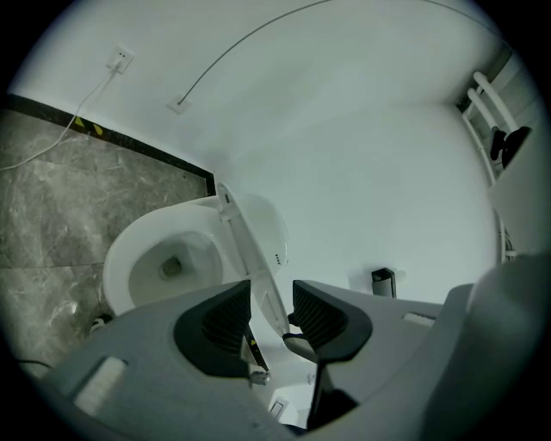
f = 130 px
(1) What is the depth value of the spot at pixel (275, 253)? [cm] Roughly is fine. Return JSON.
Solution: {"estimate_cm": 55}
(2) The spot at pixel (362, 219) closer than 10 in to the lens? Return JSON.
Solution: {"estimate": false}
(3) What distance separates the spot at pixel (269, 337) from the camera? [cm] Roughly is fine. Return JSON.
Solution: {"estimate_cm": 82}
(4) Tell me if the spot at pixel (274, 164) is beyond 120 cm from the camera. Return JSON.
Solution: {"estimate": false}
